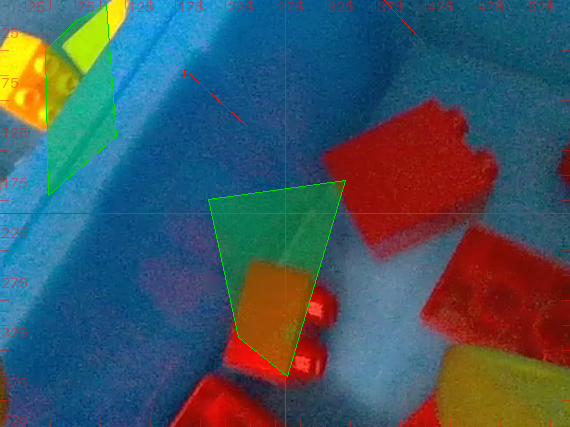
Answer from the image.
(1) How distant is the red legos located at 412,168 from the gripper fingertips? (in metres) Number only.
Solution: 0.100
